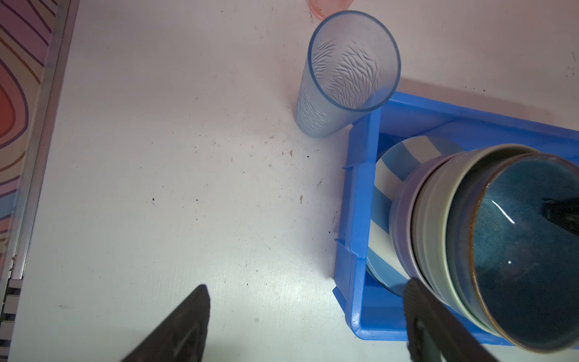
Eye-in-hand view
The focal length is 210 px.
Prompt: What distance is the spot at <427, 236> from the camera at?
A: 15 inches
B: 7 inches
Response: B

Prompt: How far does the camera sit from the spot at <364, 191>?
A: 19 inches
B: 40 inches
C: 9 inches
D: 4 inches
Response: C

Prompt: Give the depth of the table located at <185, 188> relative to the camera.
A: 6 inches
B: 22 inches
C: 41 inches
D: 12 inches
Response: D

